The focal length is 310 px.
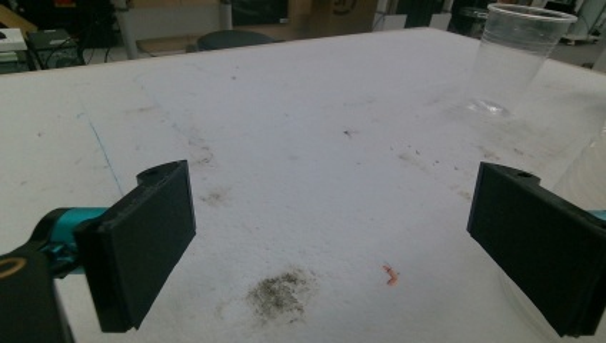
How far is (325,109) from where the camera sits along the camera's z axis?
298 mm

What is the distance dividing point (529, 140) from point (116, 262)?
332 millimetres

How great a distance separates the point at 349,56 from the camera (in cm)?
44.3

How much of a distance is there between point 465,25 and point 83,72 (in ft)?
10.35

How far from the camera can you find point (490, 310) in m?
0.14

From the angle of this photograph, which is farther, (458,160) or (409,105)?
(409,105)

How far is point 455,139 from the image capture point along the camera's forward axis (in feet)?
0.89

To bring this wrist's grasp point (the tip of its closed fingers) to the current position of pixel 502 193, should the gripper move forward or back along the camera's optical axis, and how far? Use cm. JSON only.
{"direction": "back", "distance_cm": 2.6}

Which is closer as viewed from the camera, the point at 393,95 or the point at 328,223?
the point at 328,223

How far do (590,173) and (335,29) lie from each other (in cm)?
256.7

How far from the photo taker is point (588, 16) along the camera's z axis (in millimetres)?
3704

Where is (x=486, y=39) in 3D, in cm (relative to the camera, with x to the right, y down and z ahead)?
(17.0, -12.3, 28.6)

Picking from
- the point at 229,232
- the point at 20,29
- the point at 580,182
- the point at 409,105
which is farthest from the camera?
the point at 20,29

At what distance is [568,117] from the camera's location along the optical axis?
33.3 centimetres

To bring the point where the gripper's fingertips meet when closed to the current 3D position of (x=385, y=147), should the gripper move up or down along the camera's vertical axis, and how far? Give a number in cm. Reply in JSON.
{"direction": "up", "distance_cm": 2.6}

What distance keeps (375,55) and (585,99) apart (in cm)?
27.1

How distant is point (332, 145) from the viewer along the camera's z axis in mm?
246

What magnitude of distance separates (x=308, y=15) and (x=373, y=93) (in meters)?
2.62

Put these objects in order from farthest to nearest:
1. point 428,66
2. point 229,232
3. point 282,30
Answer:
point 282,30
point 428,66
point 229,232

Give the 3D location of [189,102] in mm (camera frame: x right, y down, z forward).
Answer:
(-105, -64, 285)

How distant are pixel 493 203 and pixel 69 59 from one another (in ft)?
5.36

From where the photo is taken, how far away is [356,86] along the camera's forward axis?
35.3 centimetres

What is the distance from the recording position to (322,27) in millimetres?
2475

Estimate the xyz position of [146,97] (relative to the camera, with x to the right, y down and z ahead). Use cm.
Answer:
(-14.5, -6.8, 28.5)

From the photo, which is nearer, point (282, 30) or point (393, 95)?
point (393, 95)

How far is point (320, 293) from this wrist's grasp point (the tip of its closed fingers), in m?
0.06

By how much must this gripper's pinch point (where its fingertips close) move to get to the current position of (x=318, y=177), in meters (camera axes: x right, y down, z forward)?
(0.000, -0.003, 0.097)
